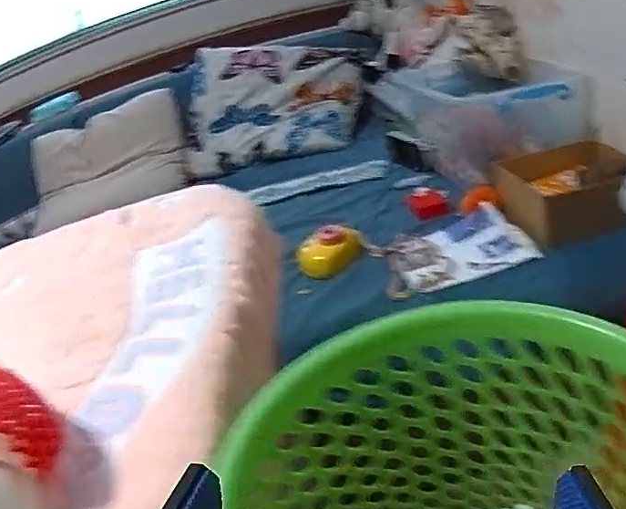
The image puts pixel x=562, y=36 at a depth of 1096 millimeters.
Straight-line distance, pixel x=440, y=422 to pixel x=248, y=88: 1689 millimeters.
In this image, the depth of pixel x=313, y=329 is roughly 919 millimeters.
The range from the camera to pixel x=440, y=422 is 382 millimeters.
